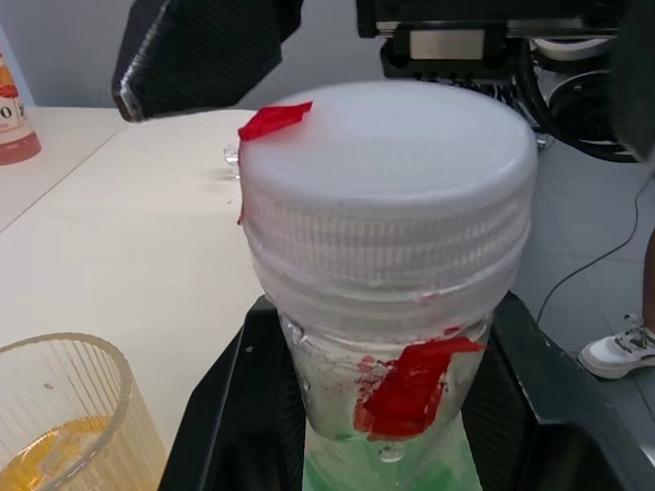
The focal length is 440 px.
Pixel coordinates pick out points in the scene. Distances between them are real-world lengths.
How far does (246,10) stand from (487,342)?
0.222 ft

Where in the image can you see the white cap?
(391, 195)

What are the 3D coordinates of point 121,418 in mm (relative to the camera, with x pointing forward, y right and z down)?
(143, -67, 56)

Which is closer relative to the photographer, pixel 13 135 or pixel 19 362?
pixel 19 362

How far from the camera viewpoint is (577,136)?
20.8cm

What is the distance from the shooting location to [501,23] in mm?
99

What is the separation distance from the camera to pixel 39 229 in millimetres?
385

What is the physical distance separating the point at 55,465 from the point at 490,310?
19.2 centimetres

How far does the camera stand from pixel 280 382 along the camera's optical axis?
6.1cm

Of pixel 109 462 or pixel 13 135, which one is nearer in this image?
pixel 109 462

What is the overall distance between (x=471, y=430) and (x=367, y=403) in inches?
0.87

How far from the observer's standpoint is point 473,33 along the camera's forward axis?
0.104 metres

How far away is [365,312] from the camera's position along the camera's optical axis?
52mm

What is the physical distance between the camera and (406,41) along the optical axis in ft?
0.368

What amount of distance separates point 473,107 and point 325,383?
0.045 metres

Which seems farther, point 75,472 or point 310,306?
point 75,472

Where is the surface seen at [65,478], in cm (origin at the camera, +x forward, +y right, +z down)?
(12.8, -7.7, 6.9)

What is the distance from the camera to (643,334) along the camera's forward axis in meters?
1.104
